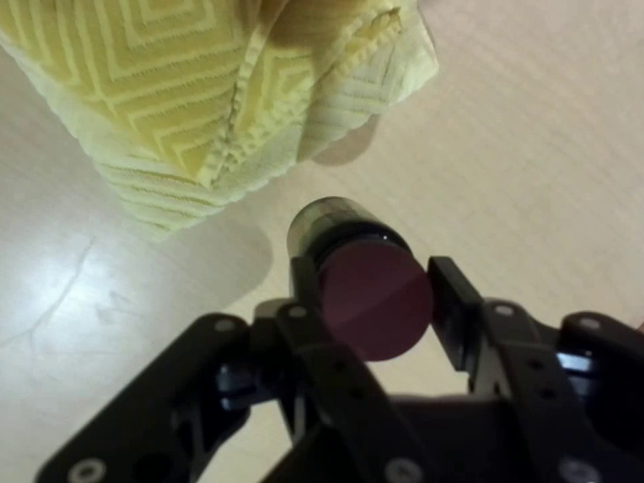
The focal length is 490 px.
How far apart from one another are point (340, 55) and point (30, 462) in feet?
1.139

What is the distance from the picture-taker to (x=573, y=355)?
12.1 cm

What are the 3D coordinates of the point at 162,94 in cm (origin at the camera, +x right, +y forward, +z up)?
(-7.4, 22.5, 6.9)

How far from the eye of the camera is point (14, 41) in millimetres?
214

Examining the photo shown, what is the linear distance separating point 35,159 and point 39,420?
184 millimetres

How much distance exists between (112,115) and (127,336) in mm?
159

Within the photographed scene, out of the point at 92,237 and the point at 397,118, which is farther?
the point at 397,118

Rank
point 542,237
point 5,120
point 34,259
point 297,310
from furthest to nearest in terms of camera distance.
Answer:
1. point 542,237
2. point 34,259
3. point 5,120
4. point 297,310

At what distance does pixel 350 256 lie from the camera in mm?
163

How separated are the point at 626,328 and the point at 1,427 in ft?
1.212

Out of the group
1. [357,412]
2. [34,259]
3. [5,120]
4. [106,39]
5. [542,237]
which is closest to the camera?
[357,412]

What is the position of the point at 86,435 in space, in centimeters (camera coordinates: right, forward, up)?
(-4.0, 8.2, -3.3)

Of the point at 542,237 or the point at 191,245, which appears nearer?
the point at 191,245

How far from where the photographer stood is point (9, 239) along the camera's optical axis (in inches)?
11.12

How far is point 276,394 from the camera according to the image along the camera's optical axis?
122 millimetres

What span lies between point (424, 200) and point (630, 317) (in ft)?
0.779

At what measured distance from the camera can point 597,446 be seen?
0.077 meters

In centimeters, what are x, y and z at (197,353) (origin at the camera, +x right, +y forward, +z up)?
(-2.7, 10.5, -2.4)

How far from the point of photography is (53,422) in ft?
1.088

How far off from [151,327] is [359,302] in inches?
8.32

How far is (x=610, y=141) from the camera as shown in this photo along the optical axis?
0.376m

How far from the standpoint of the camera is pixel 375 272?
16.4 cm

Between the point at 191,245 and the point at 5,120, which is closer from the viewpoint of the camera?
the point at 5,120
